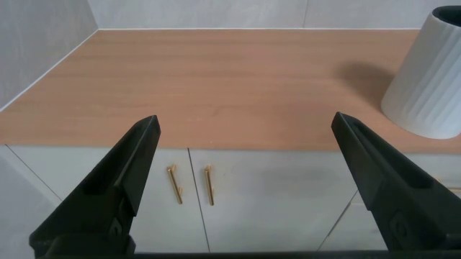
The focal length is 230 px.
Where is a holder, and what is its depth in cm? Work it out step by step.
Location: (425, 79)
Endpoints: (421, 29), (421, 135)
Size in the image = 135 − 29 = 106 px
Real size ≈ 19.6 cm
Distance from the camera = focal length × real size ÷ size in the image = 230 × 19.6 ÷ 106 = 42.5 cm
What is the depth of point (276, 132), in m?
0.467
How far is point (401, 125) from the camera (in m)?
0.467
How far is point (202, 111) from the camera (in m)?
0.515
